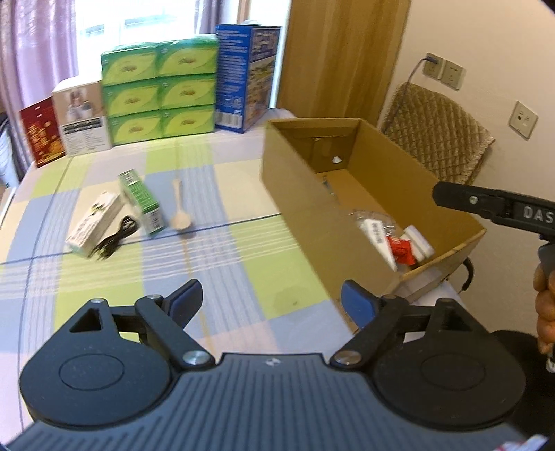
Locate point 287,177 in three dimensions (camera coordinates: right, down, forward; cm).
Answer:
(2.2, -6.6, 38.4)

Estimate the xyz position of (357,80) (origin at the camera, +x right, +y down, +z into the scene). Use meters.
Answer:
(0.315, -0.522, 0.824)

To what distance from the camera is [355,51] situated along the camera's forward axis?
28.73 inches

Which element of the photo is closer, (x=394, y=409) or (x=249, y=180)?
(x=394, y=409)

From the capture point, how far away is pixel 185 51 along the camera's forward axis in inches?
17.48

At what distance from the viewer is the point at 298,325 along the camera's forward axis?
30.4 centimetres

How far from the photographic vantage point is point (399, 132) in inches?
33.17

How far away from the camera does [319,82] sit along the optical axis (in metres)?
0.777

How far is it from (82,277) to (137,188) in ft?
0.540

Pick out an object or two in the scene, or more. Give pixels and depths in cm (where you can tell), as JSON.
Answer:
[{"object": "blue milk carton", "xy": [248, 76], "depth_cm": 53.2}, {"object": "quilted chair", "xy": [441, 135], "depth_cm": 68.9}, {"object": "wooden spoon", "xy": [180, 212], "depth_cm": 41.5}, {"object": "red packet", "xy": [402, 248], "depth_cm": 33.8}, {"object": "green carton", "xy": [141, 198], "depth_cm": 35.2}, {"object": "white barcoded box", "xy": [376, 234]}]

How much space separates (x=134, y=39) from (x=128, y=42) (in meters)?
0.040

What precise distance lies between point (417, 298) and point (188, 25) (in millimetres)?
1645

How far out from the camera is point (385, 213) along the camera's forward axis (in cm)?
47.9

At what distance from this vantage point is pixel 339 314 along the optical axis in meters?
0.322

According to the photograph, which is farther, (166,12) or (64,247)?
(166,12)

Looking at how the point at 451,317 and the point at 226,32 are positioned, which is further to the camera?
the point at 226,32

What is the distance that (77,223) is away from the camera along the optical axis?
0.367m

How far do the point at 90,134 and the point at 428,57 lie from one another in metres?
1.074
